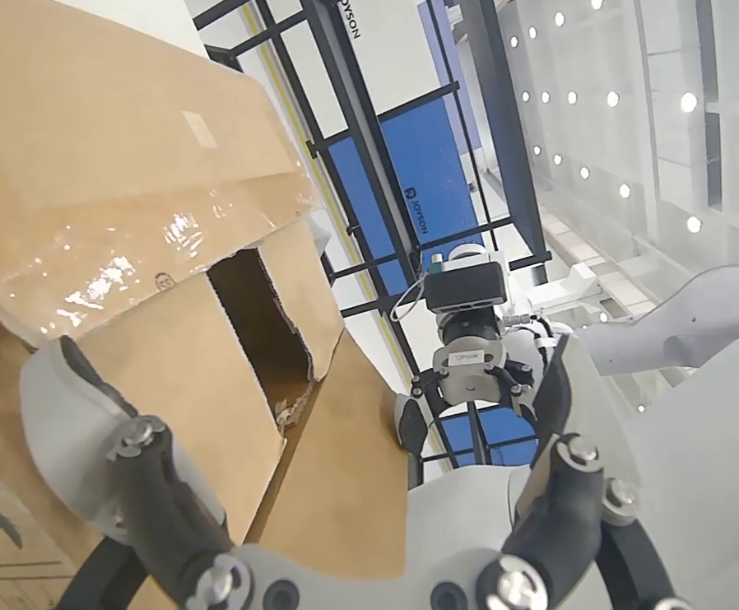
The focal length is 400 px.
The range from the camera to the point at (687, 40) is 4.0 metres.
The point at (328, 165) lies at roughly 3.1 metres from the camera.
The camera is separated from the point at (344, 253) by 3.3 metres.
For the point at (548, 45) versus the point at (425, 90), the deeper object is the point at (548, 45).
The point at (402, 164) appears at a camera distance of 3.0 metres.
